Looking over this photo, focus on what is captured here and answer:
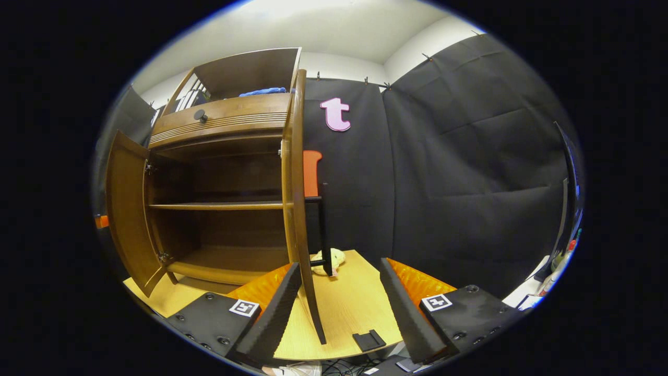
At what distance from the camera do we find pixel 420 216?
0.876 metres

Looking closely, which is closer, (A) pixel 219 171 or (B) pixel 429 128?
(A) pixel 219 171

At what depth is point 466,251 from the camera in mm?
566

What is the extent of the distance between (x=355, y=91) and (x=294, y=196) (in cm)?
136.4

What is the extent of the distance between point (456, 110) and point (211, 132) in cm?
106.8

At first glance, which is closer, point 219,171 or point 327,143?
point 219,171

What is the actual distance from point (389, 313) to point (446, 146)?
0.883 metres

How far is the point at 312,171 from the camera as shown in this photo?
3.450 ft

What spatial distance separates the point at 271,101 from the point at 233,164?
40.9 cm

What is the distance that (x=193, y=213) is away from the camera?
612 mm

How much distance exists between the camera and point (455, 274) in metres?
0.588

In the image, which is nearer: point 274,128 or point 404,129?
point 274,128

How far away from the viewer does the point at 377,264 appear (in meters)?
1.072

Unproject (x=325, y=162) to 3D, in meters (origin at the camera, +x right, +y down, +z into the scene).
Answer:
(-0.060, -0.219, 1.067)

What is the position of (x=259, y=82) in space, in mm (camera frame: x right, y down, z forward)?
(-422, -691, 670)

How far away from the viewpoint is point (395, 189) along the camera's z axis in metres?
1.106

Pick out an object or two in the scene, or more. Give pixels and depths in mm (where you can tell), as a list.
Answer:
- pale plush toy (338, 258): 812 mm
- bare shelf (219, 207): 374 mm
- dark knob (200, 115)

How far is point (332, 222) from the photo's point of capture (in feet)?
3.514
